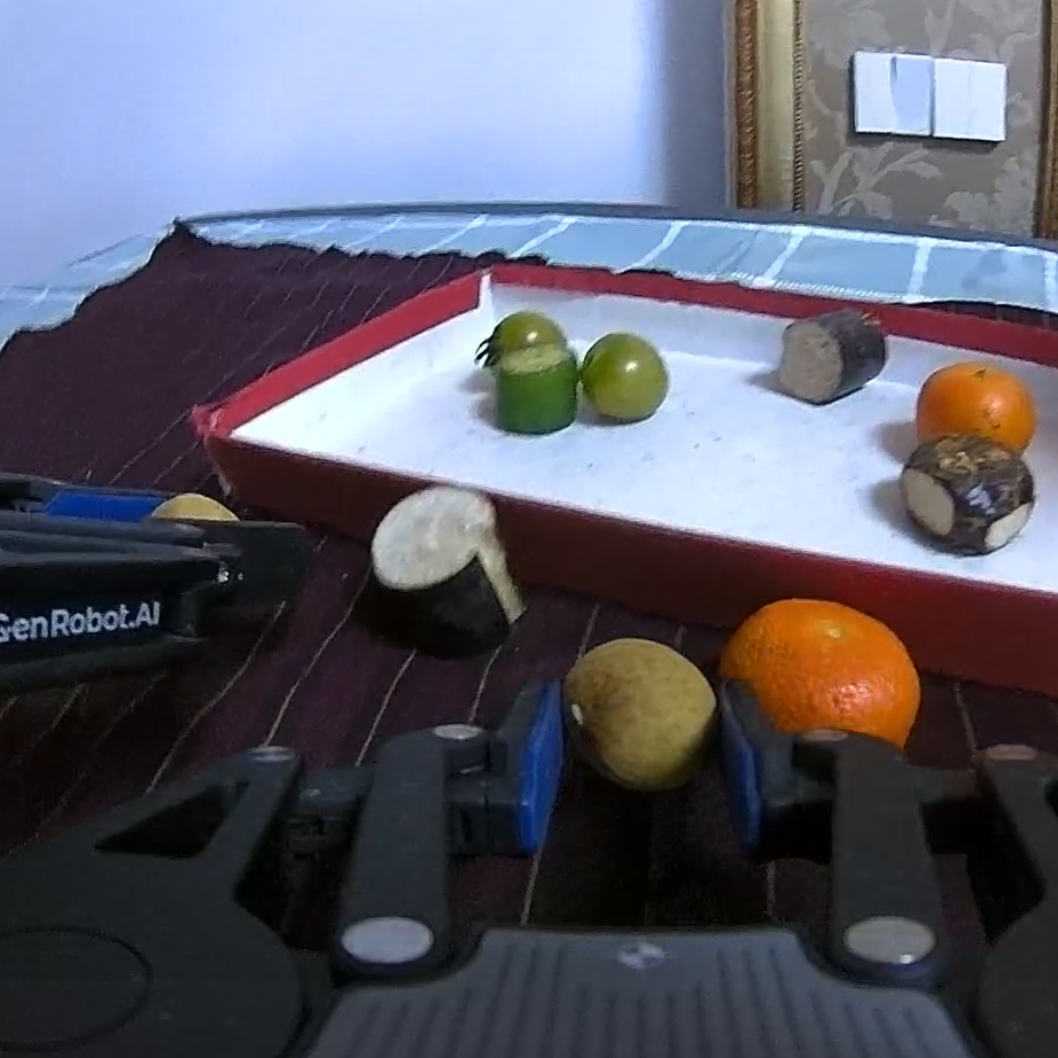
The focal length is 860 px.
Suppose the orange @ (816, 662) were placed in the green fruit @ (624, 372)'s spot. Would it appear larger in the camera image than it does now? no
Which way does the green fruit @ (624, 372) slide in the picture if it's pulled toward the orange @ (816, 662), right or left? right
Knock the orange @ (816, 662) into the green fruit @ (624, 372): which way does the green fruit @ (624, 372) go on camera, left or right? left
At a constant speed, which of the green fruit @ (624, 372) or the orange @ (816, 662) would the camera reach later if heading straight for it? the green fruit
